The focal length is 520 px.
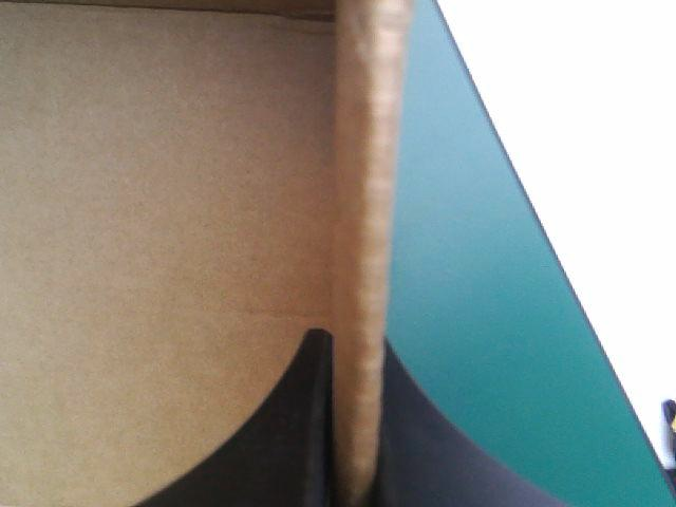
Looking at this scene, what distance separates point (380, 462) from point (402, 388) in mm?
23

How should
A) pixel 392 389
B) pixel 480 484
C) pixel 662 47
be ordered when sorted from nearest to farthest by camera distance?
pixel 480 484 < pixel 392 389 < pixel 662 47

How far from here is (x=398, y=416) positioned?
3.22 inches

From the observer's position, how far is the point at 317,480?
0.214 ft

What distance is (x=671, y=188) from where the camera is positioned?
265 millimetres

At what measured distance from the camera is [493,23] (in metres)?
0.244

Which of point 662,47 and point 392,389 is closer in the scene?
point 392,389

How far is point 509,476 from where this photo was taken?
6.6 centimetres

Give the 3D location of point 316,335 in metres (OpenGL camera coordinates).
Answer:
(-0.005, -0.023, -0.114)

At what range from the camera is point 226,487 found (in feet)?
0.205

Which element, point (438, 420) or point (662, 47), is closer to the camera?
point (438, 420)

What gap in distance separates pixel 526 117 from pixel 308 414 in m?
0.212

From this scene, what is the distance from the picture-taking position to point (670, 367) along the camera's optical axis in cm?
27.9

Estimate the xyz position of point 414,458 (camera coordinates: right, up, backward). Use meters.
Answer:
(0.010, -0.031, -0.070)

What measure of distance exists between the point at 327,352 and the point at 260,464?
38 millimetres

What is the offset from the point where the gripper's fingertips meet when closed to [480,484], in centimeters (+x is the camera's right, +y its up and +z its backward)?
(1.6, 0.1, 5.9)

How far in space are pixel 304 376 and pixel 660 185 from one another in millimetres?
243

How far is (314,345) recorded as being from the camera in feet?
0.353

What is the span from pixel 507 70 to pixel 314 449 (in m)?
0.221

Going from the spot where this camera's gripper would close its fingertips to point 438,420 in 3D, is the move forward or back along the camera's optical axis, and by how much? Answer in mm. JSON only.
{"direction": "back", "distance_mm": 41}

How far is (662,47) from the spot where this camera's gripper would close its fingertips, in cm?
23.8

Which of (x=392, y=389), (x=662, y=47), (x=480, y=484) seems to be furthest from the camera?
(x=662, y=47)

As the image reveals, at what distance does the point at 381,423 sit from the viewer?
0.262ft

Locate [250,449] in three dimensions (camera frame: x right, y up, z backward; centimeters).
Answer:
(-1.2, -3.0, -7.2)
